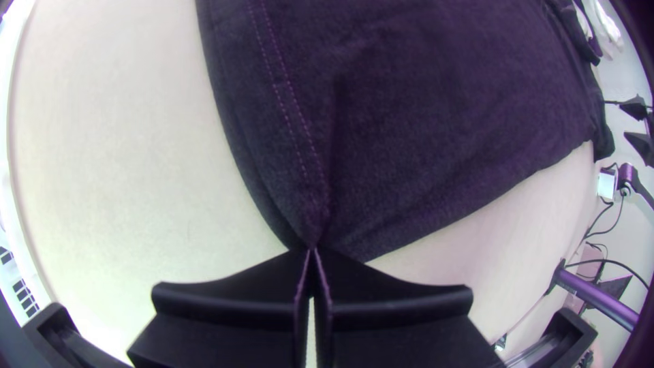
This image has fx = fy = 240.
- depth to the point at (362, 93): 10.7 cm
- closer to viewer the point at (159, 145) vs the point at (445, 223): the point at (159, 145)
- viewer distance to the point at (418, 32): 10.4 cm
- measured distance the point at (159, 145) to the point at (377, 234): 12.0 cm
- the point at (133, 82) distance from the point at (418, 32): 16.0 cm
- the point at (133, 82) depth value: 8.7 cm
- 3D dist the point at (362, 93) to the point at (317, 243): 7.7 cm
